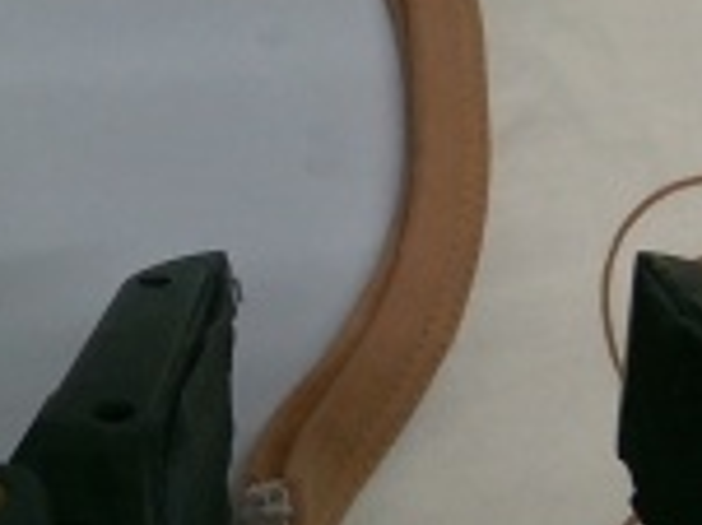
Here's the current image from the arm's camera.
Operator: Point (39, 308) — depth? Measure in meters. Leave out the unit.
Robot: 0.127
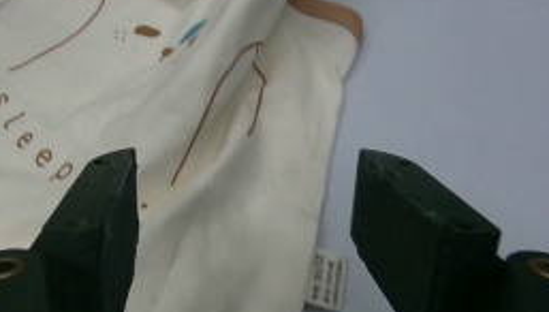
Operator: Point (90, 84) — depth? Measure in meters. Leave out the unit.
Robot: 0.202
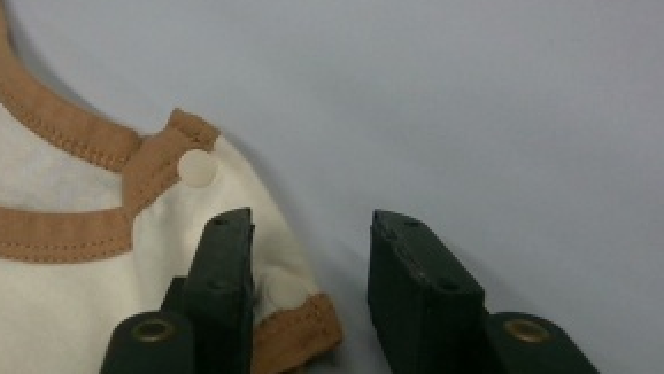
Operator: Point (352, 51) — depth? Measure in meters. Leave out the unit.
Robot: 0.137
